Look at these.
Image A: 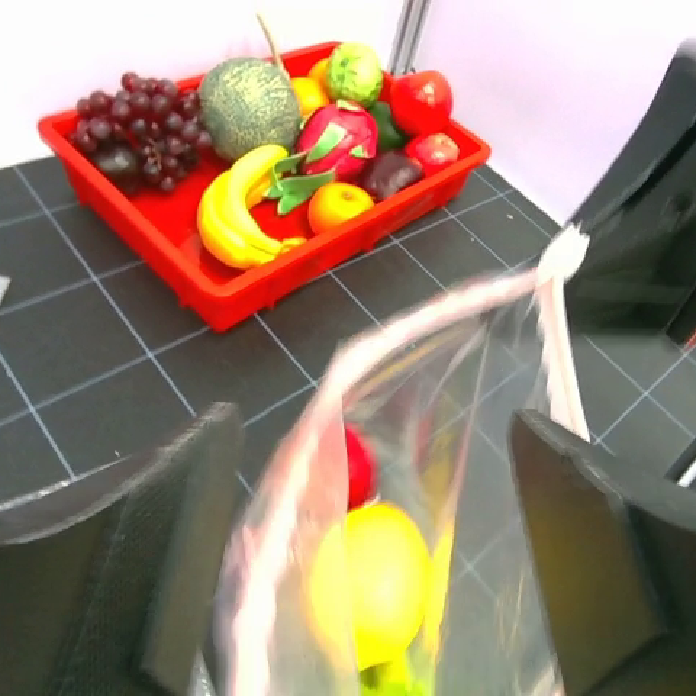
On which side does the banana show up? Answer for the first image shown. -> left
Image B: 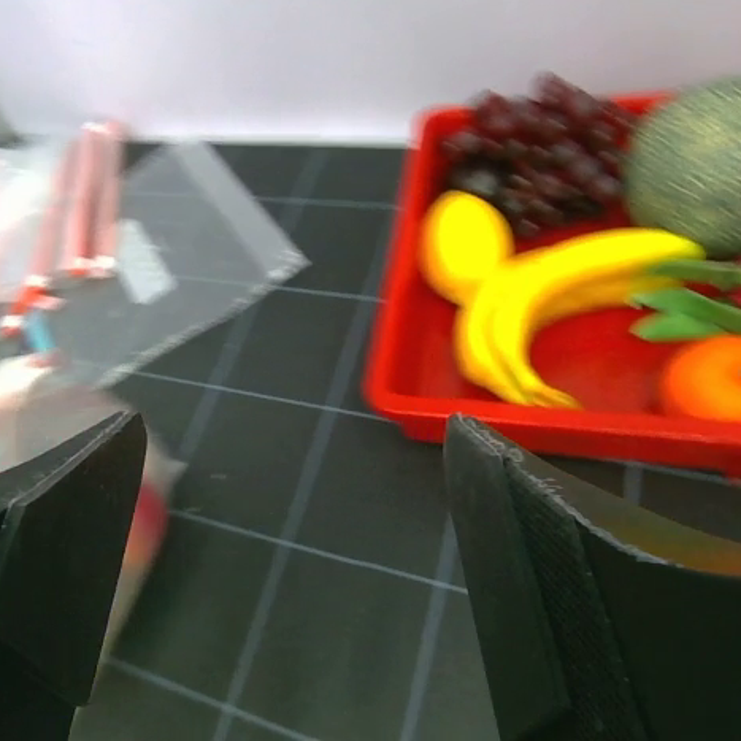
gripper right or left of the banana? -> left
